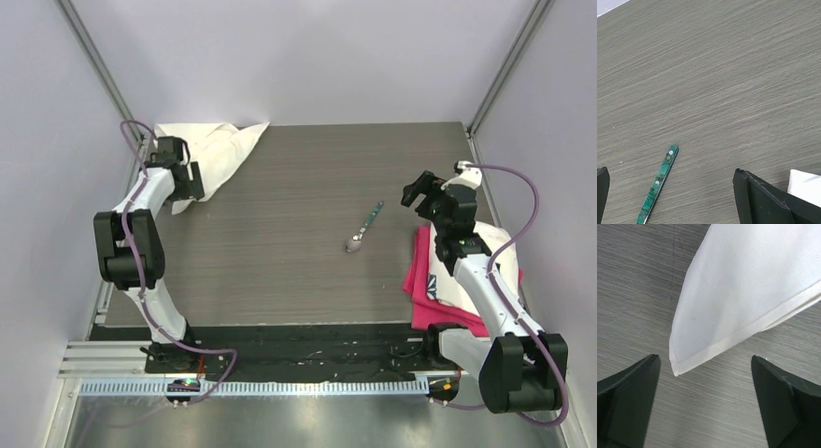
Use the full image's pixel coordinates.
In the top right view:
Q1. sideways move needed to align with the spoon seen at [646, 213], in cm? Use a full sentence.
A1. With respect to the gripper tips, the lateral displacement of the spoon seen at [646, 213] is 3.6 centimeters to the left.

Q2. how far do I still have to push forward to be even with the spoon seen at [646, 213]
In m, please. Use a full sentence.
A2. Along the gripper's pointing direction, the spoon seen at [646, 213] lies ahead of the fingertips by 0.058 meters.

